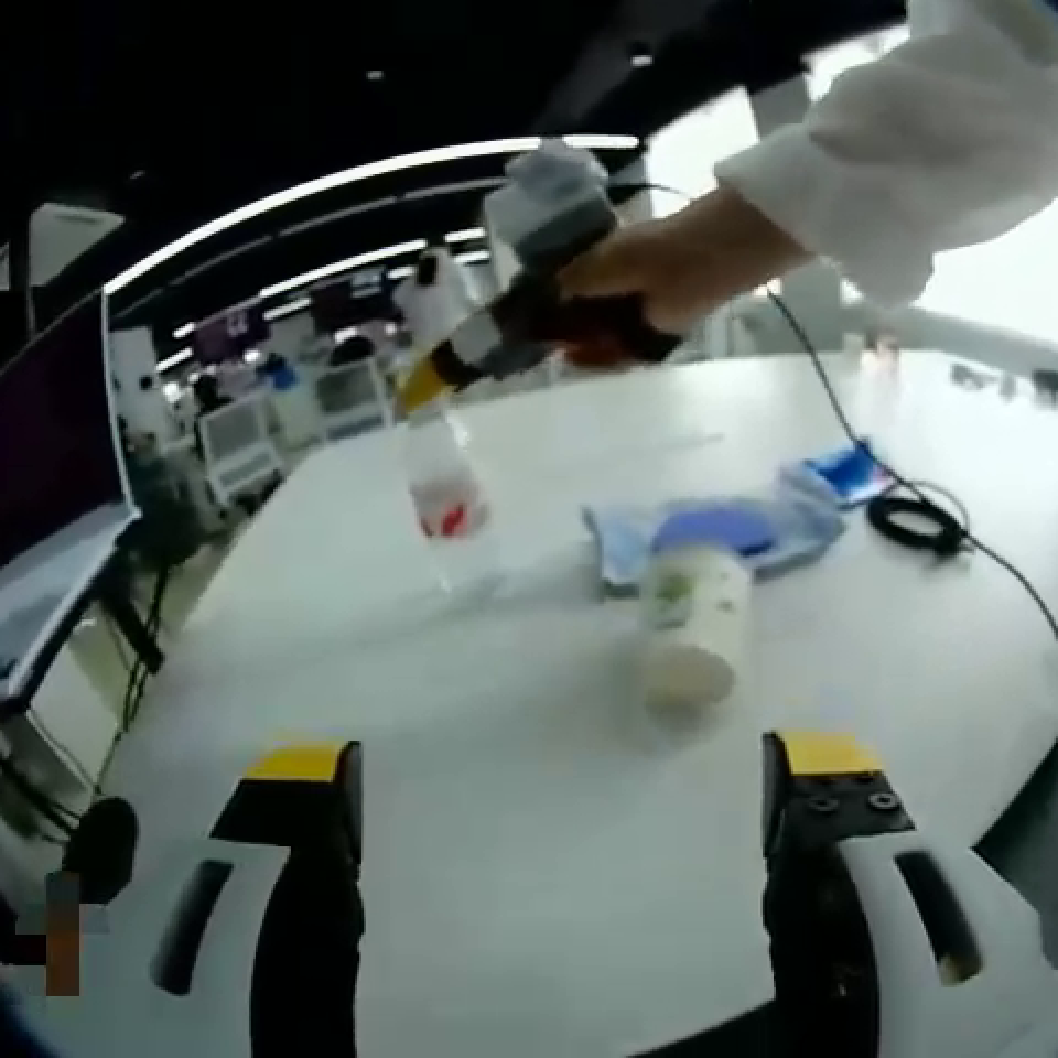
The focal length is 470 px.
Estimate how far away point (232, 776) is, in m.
0.236
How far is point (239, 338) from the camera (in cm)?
272.1
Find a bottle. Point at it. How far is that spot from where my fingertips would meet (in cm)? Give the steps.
Where the fingertips would meet: pixel (539, 723), depth ≈ 12.4 cm
Bottle: pixel (441, 479), depth ≈ 32.1 cm
Forward = object depth − fingertip depth = 32.1 − 12.4 = 19.7 cm
Right of the fingertips ≈ -7.2 cm
Down from the fingertips ≈ -9.5 cm
Straight-line distance = √(forward² + right² + down²) = √(19.7² + (-7.2)² + (-9.5)²) = 23.0 cm
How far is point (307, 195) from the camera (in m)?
3.257
